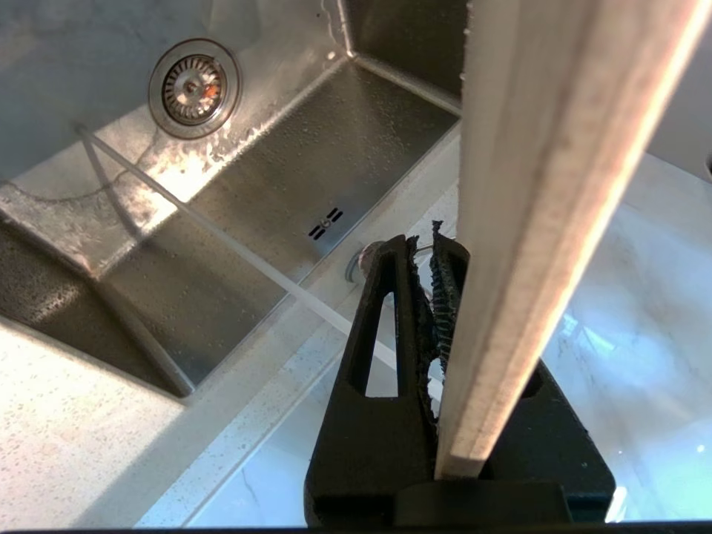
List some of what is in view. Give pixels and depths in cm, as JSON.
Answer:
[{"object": "steel sink", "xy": [261, 193], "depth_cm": 62.4}]

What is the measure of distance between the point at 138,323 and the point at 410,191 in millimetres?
361

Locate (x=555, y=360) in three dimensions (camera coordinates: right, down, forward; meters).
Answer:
(0.243, 0.114, 0.570)

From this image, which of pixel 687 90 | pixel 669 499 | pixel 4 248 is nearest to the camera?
pixel 4 248

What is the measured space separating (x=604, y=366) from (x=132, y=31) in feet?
2.06

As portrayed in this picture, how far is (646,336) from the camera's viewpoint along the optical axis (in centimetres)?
57.2

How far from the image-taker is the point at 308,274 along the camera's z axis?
57.0 centimetres

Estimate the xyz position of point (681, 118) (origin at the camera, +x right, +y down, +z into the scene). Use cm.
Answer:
(44.9, -20.6, 63.2)

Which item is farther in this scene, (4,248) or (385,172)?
(385,172)

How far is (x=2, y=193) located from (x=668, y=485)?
736 millimetres

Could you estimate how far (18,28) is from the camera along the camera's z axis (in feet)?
1.31

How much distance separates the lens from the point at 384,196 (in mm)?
603

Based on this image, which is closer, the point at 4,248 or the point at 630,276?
the point at 4,248

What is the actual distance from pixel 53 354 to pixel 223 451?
11.44 inches

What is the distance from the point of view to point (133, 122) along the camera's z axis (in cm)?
52.3

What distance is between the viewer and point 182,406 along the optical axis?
49.2 cm

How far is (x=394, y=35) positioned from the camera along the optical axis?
0.63 metres

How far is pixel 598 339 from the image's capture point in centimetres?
57.8
